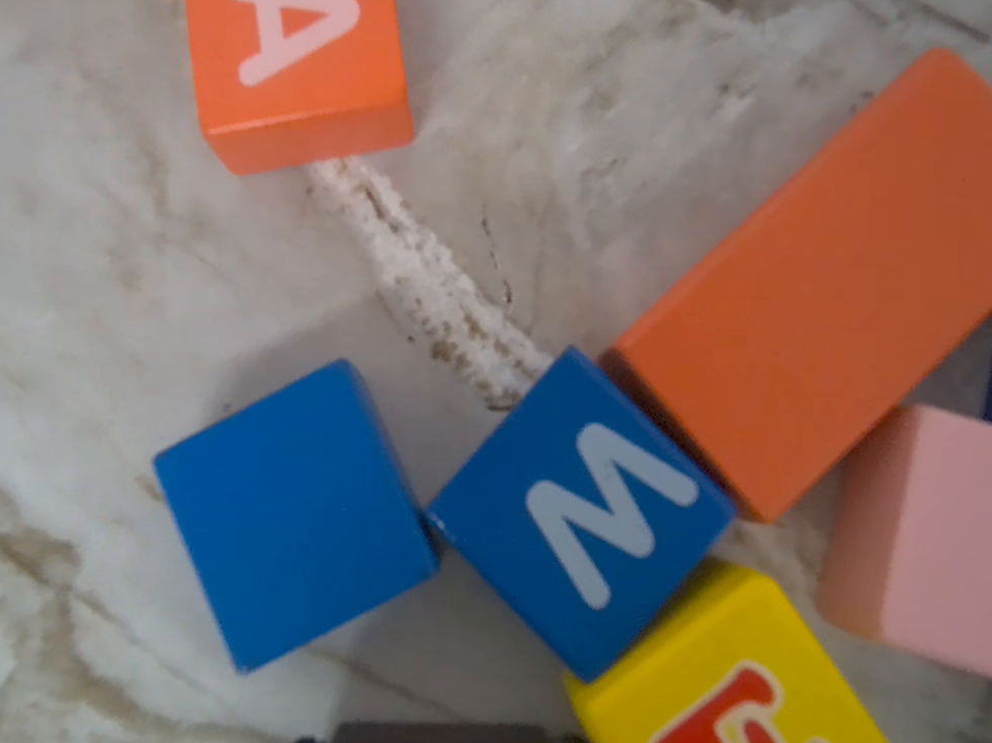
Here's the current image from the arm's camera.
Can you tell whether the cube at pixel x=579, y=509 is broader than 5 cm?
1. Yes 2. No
2
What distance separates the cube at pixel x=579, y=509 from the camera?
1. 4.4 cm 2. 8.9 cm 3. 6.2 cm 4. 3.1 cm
2
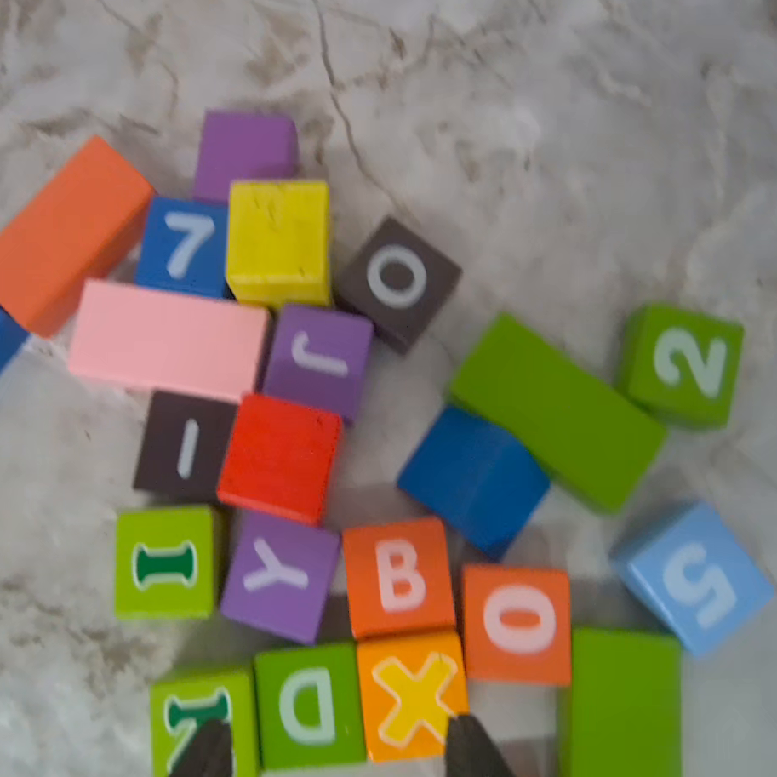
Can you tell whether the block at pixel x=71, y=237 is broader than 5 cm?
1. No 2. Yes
1
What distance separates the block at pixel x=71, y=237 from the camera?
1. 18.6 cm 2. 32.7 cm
1
